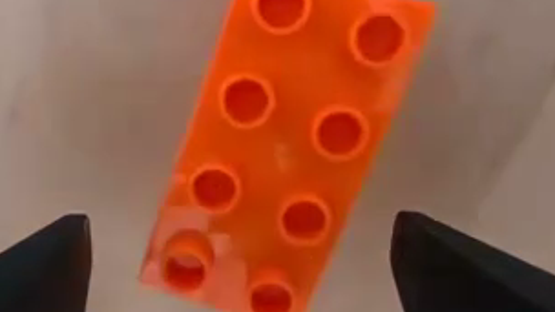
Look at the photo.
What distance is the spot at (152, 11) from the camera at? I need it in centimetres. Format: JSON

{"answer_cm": 10.9}

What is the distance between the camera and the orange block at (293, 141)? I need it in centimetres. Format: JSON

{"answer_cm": 9.6}

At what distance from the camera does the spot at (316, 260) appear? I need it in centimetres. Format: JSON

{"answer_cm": 10.2}

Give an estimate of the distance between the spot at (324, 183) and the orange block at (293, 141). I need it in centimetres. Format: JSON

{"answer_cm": 0.9}

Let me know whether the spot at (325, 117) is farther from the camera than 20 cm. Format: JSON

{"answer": false}

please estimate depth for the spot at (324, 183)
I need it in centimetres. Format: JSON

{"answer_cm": 9.8}

